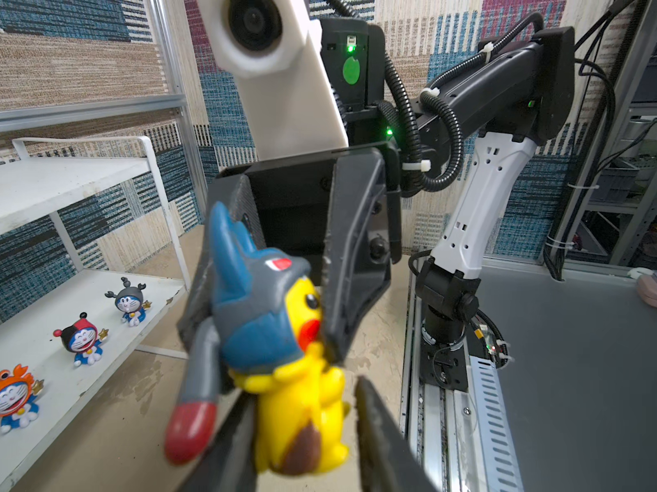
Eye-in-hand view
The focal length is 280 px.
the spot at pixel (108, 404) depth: 41.9 centimetres
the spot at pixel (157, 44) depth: 71.8 centimetres
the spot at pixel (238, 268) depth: 7.5 centimetres
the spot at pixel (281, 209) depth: 14.8 centimetres
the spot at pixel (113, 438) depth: 38.1 centimetres
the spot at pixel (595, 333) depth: 53.9 centimetres
